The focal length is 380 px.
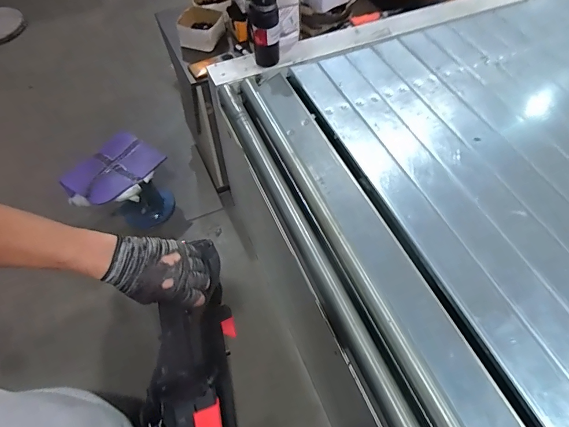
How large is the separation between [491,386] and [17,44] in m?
2.68

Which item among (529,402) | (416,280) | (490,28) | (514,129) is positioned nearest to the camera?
(529,402)

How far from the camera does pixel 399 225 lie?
0.89 meters

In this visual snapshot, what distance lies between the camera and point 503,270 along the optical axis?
0.79 metres

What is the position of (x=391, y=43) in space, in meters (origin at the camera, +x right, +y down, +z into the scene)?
(0.356, -0.568, 1.259)

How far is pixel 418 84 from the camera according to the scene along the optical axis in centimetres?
114.1

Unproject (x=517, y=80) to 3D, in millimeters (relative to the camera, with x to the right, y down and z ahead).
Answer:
(699, -401, 1134)

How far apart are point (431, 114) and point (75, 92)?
172.9 centimetres

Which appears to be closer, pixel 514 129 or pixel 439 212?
pixel 439 212

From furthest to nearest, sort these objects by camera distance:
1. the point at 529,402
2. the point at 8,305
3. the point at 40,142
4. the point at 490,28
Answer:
the point at 40,142, the point at 8,305, the point at 490,28, the point at 529,402

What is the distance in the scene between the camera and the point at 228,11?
4.343 feet

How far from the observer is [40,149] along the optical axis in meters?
1.84

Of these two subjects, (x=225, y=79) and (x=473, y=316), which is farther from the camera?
(x=225, y=79)

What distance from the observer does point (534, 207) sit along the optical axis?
36.76 inches

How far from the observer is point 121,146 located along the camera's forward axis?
150.0 centimetres

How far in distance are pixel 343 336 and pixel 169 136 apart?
1.46 metres

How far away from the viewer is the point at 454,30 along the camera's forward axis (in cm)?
126.4

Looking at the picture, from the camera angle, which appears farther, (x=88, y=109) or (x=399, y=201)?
(x=88, y=109)

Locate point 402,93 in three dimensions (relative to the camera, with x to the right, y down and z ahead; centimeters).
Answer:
(34.9, -35.4, 111.4)

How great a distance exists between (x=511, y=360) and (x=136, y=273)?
2.197 feet

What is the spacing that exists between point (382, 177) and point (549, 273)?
416 millimetres

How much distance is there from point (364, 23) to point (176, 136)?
1.04m

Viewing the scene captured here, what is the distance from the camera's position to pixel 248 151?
40.22 inches
